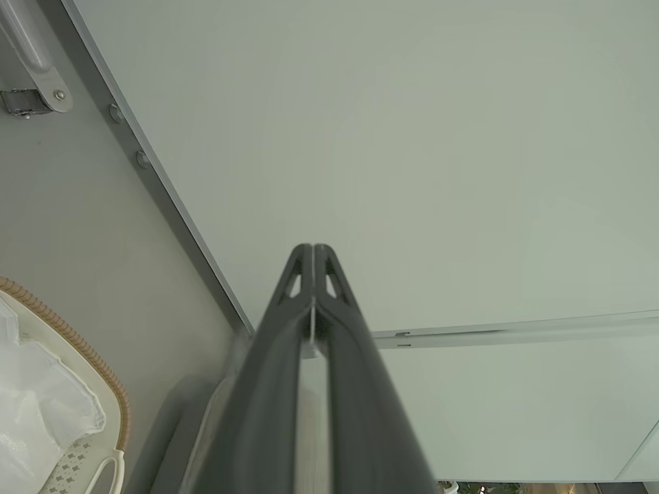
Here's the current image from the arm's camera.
[request] Point [495, 379] or point [584, 263], farther from camera?
(a) point [584, 263]
(b) point [495, 379]
[reply] b
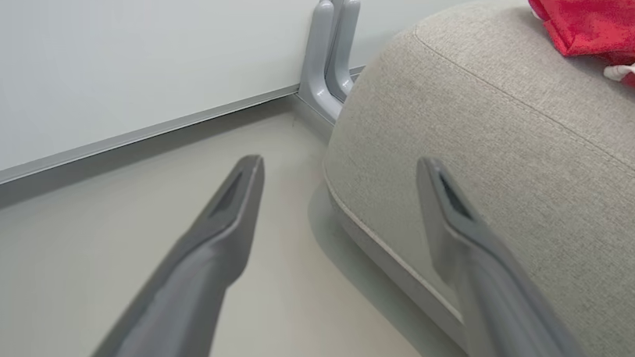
[request] Point [240, 114] or point [200, 27], farther from camera?
(a) point [200, 27]
(b) point [240, 114]
[reply] b
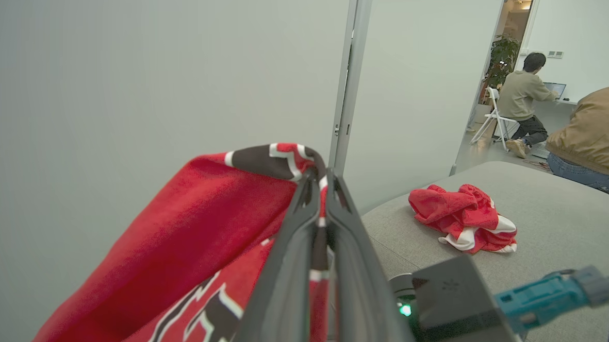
[request] Point [216, 56] or point [312, 32], farther from camera?
(a) point [312, 32]
(b) point [216, 56]
[reply] a
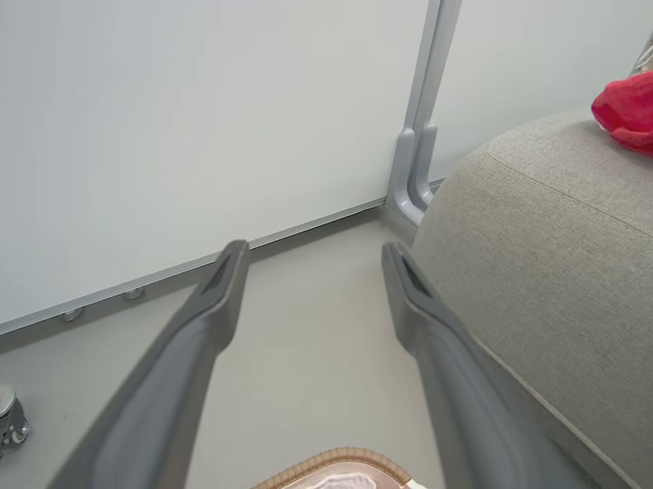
[request] Point [571, 69] or point [103, 150], farther from camera?
(a) point [103, 150]
(b) point [571, 69]
[reply] b
